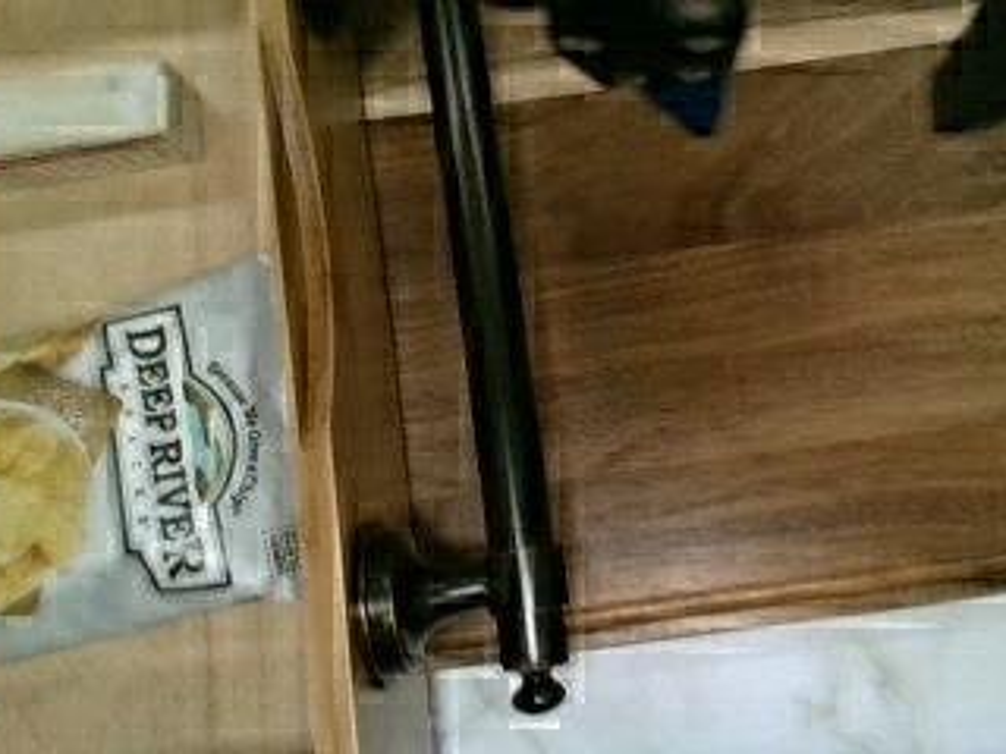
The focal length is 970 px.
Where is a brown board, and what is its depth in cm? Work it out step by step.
Location: (834, 378)
Opposite edges: (828, 64), (905, 602)
Apparent span = √((905 − 828)² + (602 − 64)²) = 543 px
Real span ≈ 21.9 cm
Depth = focal length × real span ÷ apparent span = 970 × 21.9 ÷ 543 = 39.1 cm
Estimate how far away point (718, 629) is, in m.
0.367
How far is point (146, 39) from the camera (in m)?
0.397
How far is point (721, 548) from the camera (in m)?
0.370
